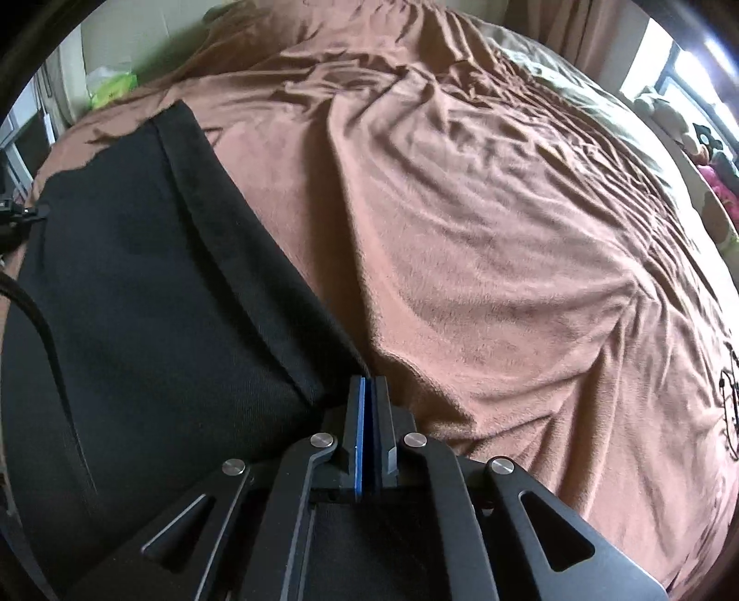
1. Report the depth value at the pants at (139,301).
14.9 centimeters.
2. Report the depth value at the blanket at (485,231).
22.2 centimeters.
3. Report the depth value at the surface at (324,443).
7.7 centimeters.
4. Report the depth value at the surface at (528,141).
29.3 centimeters.
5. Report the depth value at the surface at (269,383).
13.9 centimeters.
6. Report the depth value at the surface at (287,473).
6.4 centimeters.
